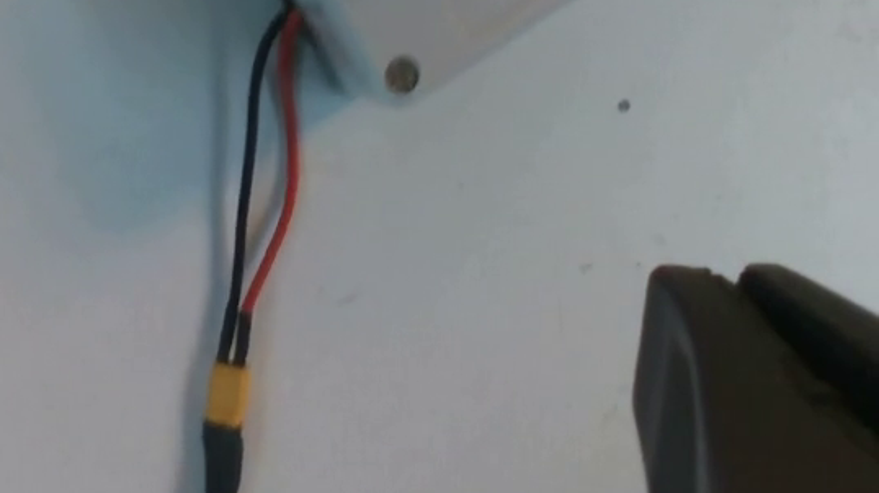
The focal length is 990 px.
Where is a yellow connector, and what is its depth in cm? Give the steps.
Pixel: (231, 382)
Endpoints: (223, 427), (233, 366)
Apparent span = √((233 − 223)² + (427 − 366)²) = 62 px
Real span ≈ 1.6 cm
Distance from the camera = focal length × real span ÷ apparent span = 990 × 1.6 ÷ 62 = 25.5 cm
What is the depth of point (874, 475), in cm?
7.4
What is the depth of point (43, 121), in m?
0.257
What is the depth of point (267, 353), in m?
0.269
